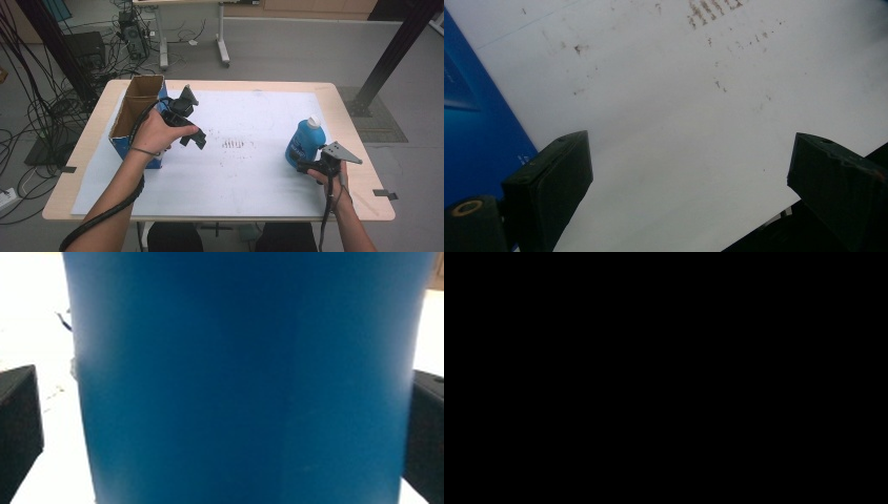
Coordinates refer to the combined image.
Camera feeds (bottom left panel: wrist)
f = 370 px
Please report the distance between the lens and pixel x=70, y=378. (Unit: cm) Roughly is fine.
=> Depth: 23 cm.
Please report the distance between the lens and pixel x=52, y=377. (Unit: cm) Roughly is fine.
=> Depth: 23 cm.
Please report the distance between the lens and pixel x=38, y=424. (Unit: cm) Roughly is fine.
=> Depth: 9 cm.
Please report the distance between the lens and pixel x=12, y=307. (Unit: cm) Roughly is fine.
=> Depth: 34 cm.
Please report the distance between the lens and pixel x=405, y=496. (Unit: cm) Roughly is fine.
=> Depth: 16 cm.
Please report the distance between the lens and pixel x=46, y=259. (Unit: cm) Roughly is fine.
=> Depth: 50 cm.
